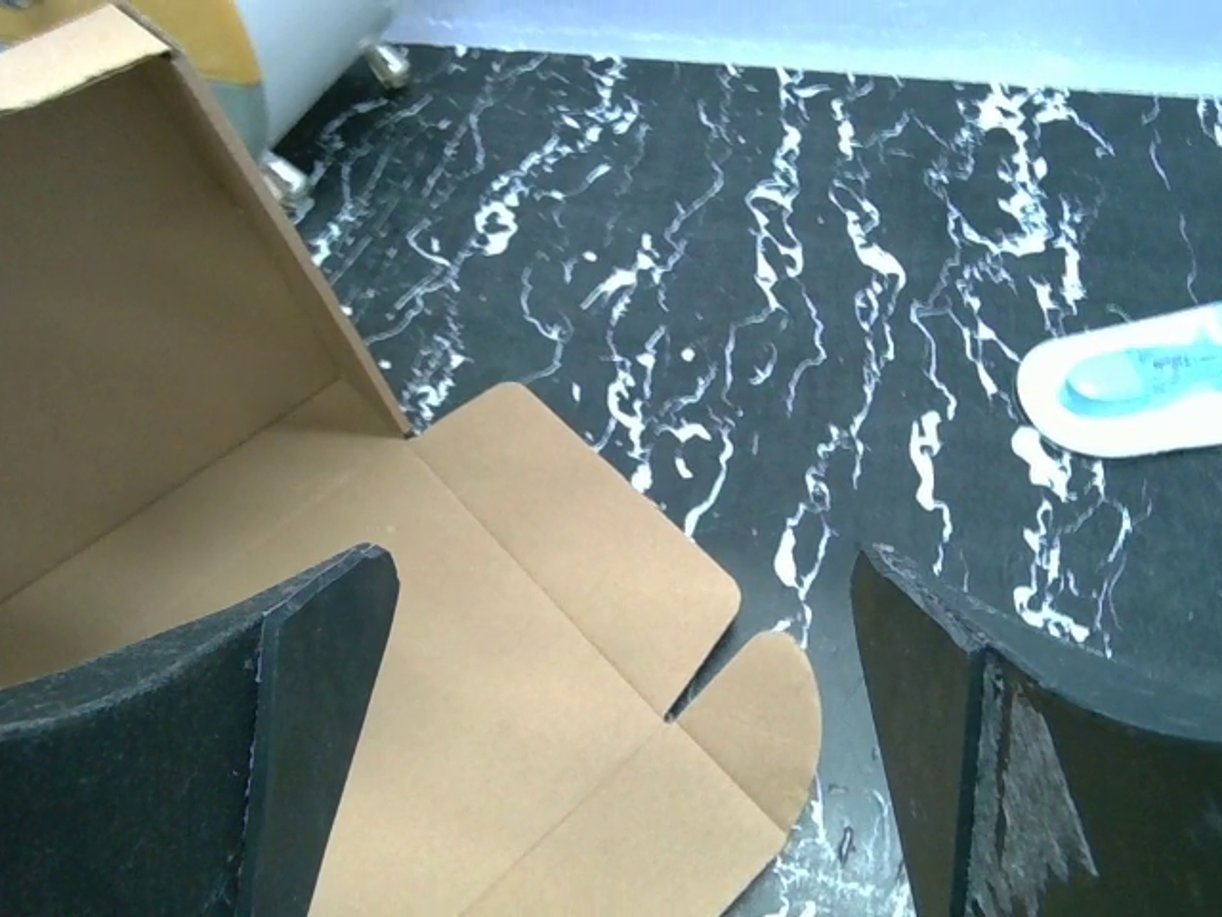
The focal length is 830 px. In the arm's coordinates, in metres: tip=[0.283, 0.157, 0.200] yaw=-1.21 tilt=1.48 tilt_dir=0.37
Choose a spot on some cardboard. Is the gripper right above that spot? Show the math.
Cardboard: pixel (132, 444)
Spot straight below the gripper: (674, 803)
Gap right in the image ≈ -0.227 m
Gap up in the image ≈ 0.142 m
Image right, in the arm's axes = (cos(yaw), sin(yaw)) = (cos(-1.21), sin(-1.21)) = (0.353, -0.936)
Image up, in the arm's axes = (-sin(yaw), cos(yaw)) = (0.936, 0.353)
Move = gap right × image right + gap up × image up = -0.227 × (0.353, -0.936) + 0.142 × (0.936, 0.353) = (0.053, 0.263) m
New position = tip + move = (0.283, 0.157) + (0.053, 0.263) = (0.336, 0.420) m
Distance to move = √(0.053² + 0.263²) = 0.268 m
Lined up (within 0.02 m)? 0.268 ≥ 0.02, so no
